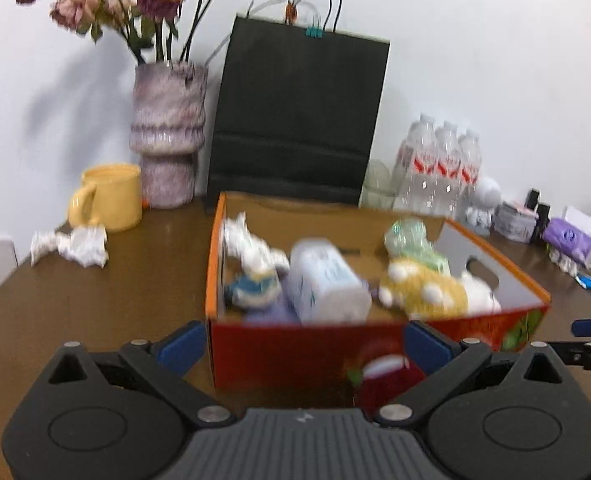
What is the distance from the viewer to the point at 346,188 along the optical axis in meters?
0.512

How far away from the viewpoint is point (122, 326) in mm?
238

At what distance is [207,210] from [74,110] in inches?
15.29

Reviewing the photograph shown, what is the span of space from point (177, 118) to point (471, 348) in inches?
18.51

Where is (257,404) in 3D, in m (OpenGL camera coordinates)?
(-0.027, -0.115, -0.194)

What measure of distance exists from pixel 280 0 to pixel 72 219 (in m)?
0.505

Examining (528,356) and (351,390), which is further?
(351,390)

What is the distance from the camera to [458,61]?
0.535m

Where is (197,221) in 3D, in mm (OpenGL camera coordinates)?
(-152, 29, -465)

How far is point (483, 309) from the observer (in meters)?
0.271

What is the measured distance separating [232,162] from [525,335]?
46.2cm

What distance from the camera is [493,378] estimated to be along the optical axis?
7.6 cm

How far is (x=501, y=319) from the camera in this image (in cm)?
21.9

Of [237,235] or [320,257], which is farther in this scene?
[237,235]

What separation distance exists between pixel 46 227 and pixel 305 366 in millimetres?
726

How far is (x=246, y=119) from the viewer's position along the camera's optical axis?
45.0 centimetres

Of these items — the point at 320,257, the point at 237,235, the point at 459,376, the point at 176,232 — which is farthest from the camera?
the point at 176,232

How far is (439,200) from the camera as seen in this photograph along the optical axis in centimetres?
63.3

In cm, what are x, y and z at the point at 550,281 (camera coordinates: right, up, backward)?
(50.8, -8.1, -46.2)

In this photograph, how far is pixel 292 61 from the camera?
42.5 cm

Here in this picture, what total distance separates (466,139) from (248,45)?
0.494m

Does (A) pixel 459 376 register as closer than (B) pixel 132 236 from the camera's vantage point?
Yes

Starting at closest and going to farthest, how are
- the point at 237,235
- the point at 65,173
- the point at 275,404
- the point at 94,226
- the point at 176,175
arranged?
the point at 275,404, the point at 237,235, the point at 94,226, the point at 176,175, the point at 65,173
